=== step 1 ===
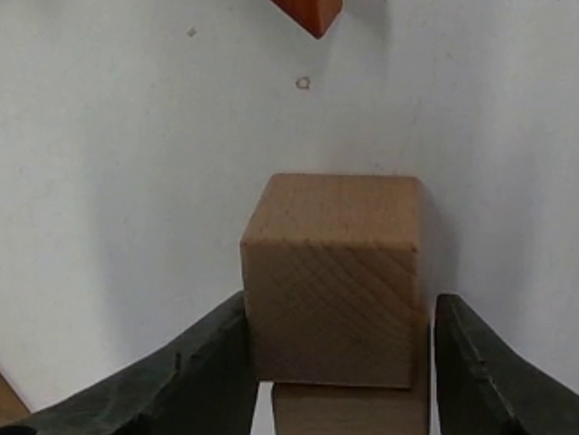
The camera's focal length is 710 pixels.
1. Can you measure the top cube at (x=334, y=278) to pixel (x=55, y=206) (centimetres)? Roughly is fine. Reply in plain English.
I get 7 centimetres.
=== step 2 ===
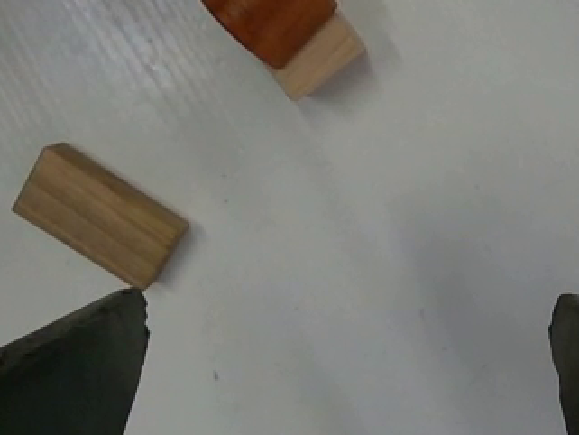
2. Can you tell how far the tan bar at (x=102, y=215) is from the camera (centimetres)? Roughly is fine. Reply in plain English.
About 28 centimetres from the camera.
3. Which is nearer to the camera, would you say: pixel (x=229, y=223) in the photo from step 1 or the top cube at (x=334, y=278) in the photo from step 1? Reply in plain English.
Should be the top cube at (x=334, y=278) in the photo from step 1.
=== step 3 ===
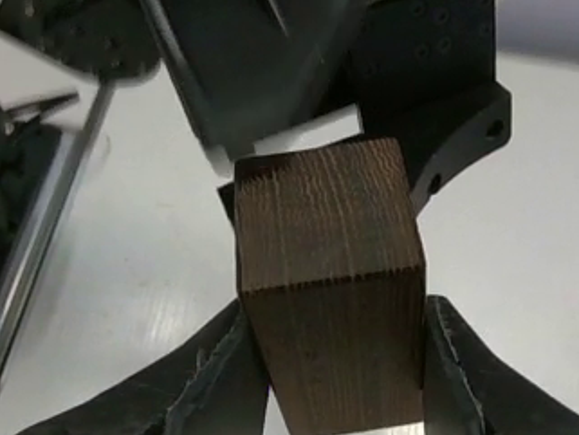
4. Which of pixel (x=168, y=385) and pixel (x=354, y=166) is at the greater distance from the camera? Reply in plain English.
Pixel (x=354, y=166) is the farther one.
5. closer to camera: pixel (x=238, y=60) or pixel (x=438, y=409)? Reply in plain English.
Pixel (x=438, y=409) is nearer.
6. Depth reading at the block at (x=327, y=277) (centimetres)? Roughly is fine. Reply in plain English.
About 11 centimetres.
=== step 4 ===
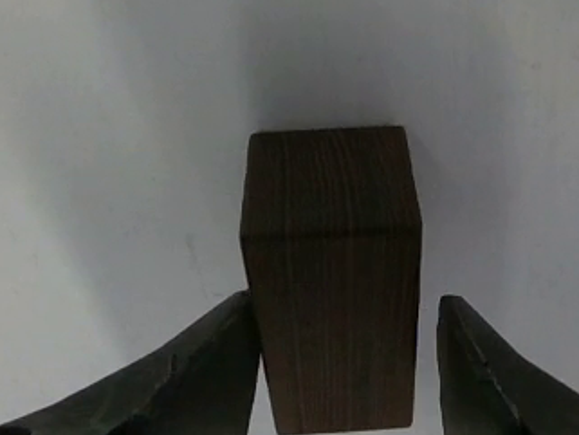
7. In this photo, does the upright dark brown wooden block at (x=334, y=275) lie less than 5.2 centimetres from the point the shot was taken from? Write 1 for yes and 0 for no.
0
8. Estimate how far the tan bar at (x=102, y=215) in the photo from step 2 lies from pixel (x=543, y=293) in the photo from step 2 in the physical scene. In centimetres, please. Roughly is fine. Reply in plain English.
roughly 17 centimetres
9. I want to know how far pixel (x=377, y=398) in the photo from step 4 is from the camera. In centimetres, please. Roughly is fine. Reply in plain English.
14 centimetres.
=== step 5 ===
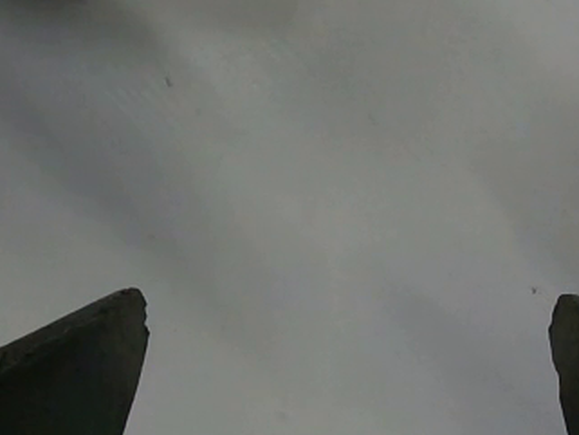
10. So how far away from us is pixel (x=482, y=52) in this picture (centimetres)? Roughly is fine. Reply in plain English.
The depth is 24 centimetres.
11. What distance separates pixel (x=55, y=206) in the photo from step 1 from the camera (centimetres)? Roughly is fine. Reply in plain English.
Estimated at 16 centimetres.
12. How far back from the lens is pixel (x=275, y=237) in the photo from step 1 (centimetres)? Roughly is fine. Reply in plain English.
It's about 12 centimetres away.
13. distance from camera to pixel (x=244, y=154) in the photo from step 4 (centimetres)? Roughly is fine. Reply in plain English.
Roughly 14 centimetres.
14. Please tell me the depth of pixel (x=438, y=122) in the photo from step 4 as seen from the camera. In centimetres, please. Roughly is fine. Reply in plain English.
It's 14 centimetres away.
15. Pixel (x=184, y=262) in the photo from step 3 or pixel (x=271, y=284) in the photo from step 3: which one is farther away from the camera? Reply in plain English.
The more distant is pixel (x=184, y=262) in the photo from step 3.
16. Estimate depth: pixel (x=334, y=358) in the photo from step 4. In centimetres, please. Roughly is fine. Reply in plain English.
I'd say 13 centimetres.
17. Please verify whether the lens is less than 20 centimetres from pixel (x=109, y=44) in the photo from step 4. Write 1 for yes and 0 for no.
1
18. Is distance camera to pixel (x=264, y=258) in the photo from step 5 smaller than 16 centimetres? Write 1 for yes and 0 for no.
0
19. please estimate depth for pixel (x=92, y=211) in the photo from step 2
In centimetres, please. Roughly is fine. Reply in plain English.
Its depth is about 28 centimetres.
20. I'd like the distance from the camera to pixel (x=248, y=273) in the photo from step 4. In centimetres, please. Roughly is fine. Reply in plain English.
Its depth is about 12 centimetres.
